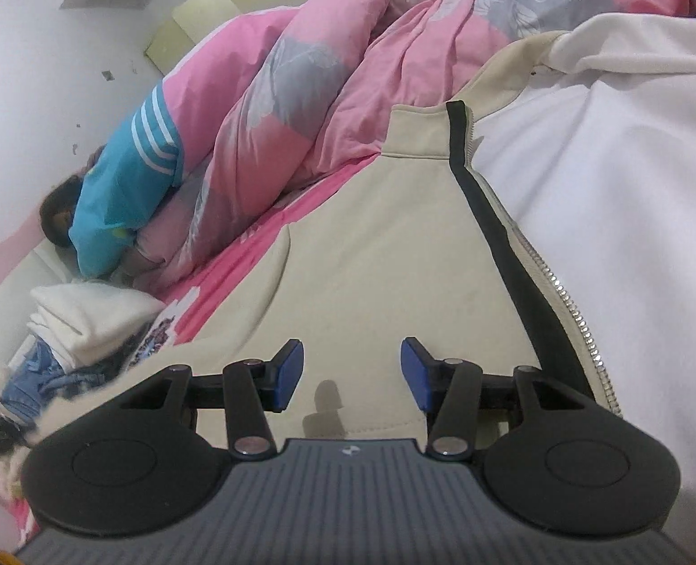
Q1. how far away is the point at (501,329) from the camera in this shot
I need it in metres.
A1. 0.131

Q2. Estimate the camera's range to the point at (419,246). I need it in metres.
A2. 0.212

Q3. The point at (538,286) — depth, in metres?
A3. 0.124

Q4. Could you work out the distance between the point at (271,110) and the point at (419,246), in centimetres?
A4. 36.9

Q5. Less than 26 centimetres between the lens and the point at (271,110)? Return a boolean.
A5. false

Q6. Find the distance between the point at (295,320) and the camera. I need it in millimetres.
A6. 236

